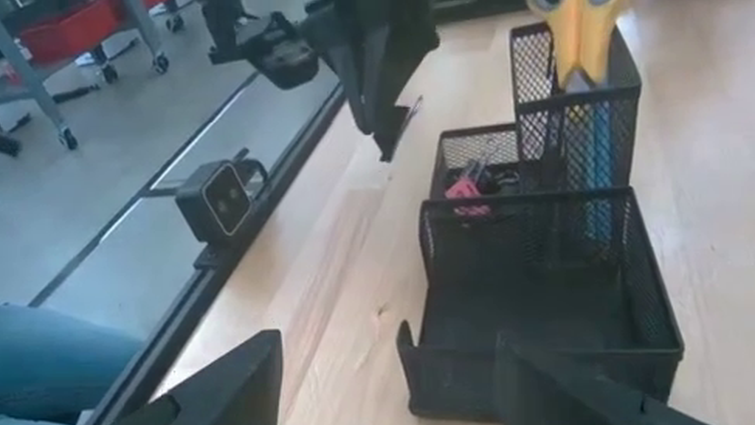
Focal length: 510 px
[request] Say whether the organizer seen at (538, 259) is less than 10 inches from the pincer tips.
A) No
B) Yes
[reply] B
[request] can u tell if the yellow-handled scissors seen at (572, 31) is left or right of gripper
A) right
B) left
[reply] A
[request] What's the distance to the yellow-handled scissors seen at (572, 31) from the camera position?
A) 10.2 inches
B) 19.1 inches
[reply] A
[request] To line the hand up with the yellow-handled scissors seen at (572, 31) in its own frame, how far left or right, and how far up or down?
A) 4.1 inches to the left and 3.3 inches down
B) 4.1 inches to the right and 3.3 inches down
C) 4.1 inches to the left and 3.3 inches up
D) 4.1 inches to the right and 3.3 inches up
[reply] D
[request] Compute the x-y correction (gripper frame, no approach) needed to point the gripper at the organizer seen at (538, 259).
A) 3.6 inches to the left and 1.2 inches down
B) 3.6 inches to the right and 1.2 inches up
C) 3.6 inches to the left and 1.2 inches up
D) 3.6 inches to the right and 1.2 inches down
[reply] D
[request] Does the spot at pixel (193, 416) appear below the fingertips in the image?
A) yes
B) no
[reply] A
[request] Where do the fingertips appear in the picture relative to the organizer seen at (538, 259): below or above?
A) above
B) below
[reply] B
